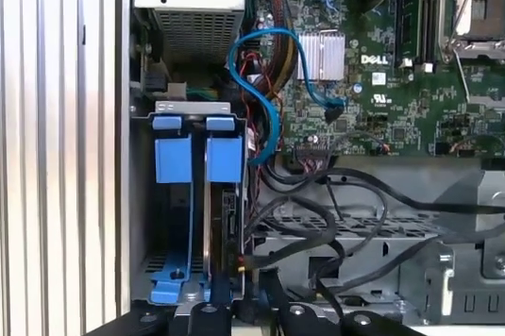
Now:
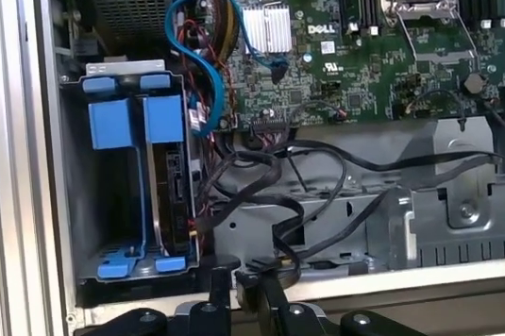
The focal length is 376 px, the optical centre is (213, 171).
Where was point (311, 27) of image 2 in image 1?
[364, 57]
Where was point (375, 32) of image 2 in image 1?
[429, 69]
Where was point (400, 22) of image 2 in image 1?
[456, 59]
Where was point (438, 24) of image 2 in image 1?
[495, 63]
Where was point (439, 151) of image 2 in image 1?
[482, 202]
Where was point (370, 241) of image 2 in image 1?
[402, 282]
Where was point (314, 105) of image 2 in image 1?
[358, 135]
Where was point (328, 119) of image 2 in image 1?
[370, 150]
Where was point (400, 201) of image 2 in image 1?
[441, 257]
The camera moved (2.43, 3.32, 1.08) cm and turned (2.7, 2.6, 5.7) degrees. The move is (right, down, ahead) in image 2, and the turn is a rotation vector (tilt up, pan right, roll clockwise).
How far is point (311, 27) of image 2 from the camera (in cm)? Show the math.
In image 1: (364, 57)
Lens distortion: small
With the camera's turn undone = (364, 57) rotated by (-2.7, -2.6, -5.7) degrees = (332, 65)
Disparity in y = 65 - 27 = 38 px
Pixels from centre = 65 - 171 = -106 px
Depth = (focal length * move down - pixels from centre * move ahead) / disparity = (376 * 3.32 - (-106) * 1.08) / 38 = (1248.32 - (-114.48)) / 38 = 1362.8 / 38 = 35.9 cm
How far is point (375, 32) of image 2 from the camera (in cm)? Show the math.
In image 1: (429, 69)
Lens distortion: small
With the camera's turn undone = (429, 69) rotated by (-2.7, -2.6, -5.7) degrees = (395, 71)
Disparity in y = 71 - 32 = 39 px
Pixels from centre = 71 - 171 = -100 px
Depth = (focal length * move down - pixels from centre * move ahead) / disparity = (376 * 3.32 - (-100) * 1.08) / 39 = (1248.32 - (-108)) / 39 = 1356.32 / 39 = 34.8 cm
